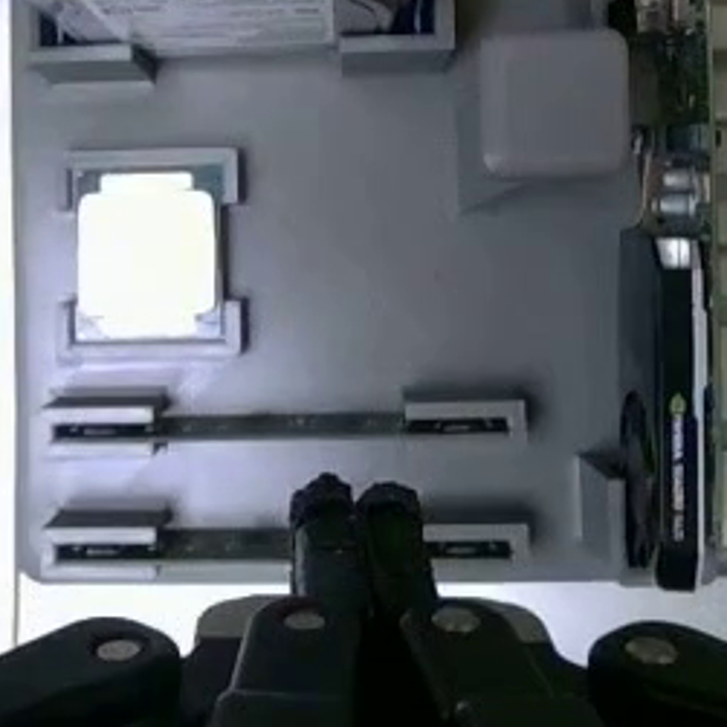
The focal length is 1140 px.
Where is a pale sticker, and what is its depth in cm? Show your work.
Position in the image: (288, 13)
Endpoints: (94, 14), (331, 14)
Size in pixels = 331 - 94 = 237 px
Physical size ~ 6.2 cm
Depth = focal length * physical size / size in pixels = 1140 * 6.2 / 237 = 29.8 cm
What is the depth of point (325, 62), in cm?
36.1
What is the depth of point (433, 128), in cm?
35.8
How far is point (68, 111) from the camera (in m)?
0.367
